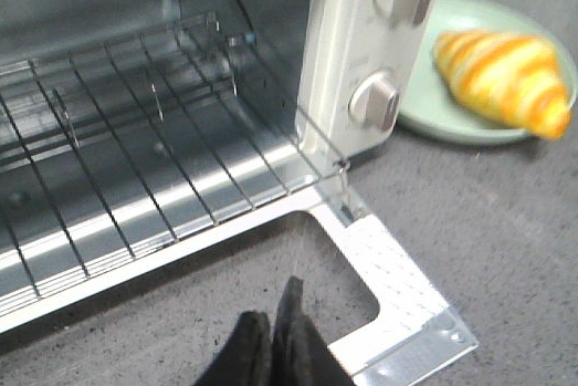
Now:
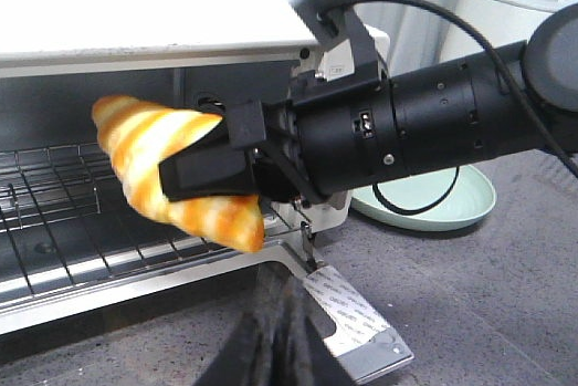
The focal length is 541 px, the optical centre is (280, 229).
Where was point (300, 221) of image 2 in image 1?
[331, 148]
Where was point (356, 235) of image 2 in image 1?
[402, 145]
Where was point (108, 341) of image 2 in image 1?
[104, 324]
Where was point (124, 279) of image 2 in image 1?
[112, 254]
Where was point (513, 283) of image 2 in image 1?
out of view
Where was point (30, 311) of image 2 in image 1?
out of view
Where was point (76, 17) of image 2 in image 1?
out of view
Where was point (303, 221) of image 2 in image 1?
[335, 149]
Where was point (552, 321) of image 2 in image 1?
out of view
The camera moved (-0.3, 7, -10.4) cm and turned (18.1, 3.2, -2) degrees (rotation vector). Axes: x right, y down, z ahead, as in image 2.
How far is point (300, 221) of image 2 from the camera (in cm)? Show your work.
Same point in image 1: (331, 148)
Lens distortion: small
Corrected for the turn = (331, 148) rotated by (-18.1, -3.2, 2) degrees = (300, 322)
Disparity in y = 322 - 221 = 101 px
Pixels from centre = 322 - 229 = 93 px
Depth = (focal length * move down - pixels from centre * move ahead) / disparity = (541 * 7 - 93 * (-10.4)) / 101 = (3787 - (-967.2)) / 101 = 4754.2 / 101 = 47.1 cm
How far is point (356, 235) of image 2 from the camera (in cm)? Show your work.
Same point in image 1: (402, 145)
Lens distortion: small
Corrected for the turn = (402, 145) rotated by (-18.1, -3.2, 2) degrees = (370, 321)
Disparity in y = 321 - 235 = 86 px
Pixels from centre = 321 - 229 = 92 px
Depth = (focal length * move down - pixels from centre * move ahead) / disparity = (541 * 7 - 92 * (-10.4)) / 86 = (3787 - (-956.8)) / 86 = 4743.8 / 86 = 55.2 cm
